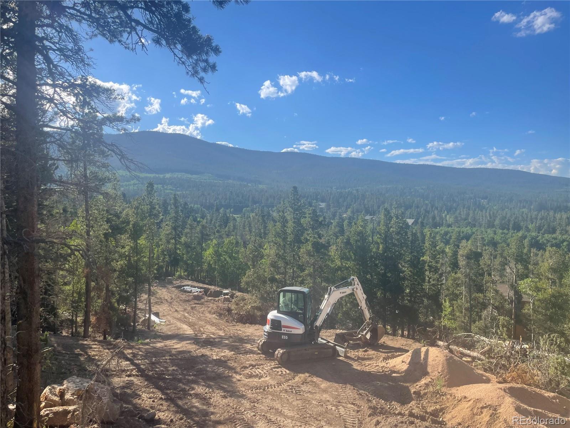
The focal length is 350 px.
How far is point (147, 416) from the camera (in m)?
7.949
